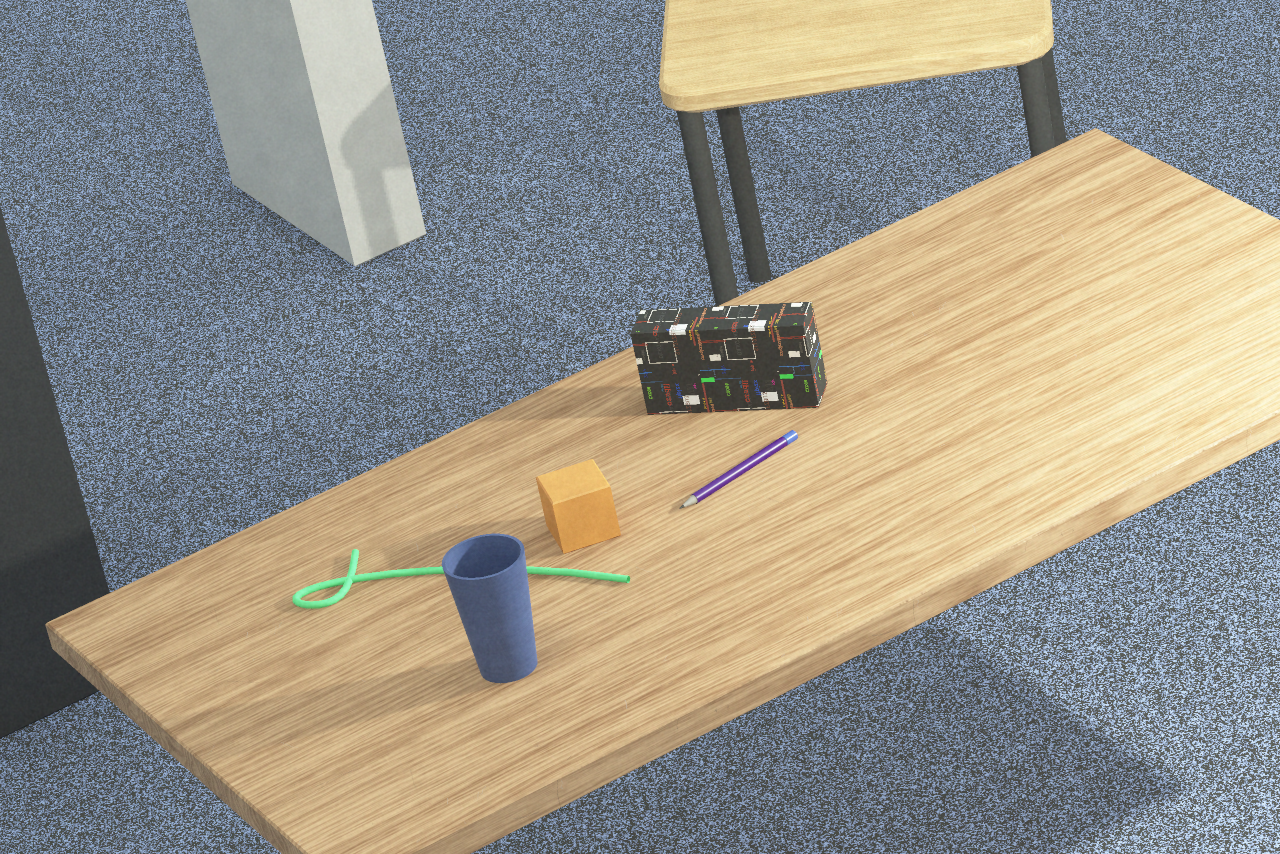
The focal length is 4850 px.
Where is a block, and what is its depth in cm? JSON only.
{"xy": [578, 506], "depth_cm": 420.8}
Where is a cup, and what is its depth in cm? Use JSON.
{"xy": [494, 604], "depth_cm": 401.8}
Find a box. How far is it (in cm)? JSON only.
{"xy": [729, 358], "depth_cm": 435.5}
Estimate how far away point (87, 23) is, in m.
6.940
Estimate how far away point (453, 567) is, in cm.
405.2
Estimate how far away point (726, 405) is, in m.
4.383
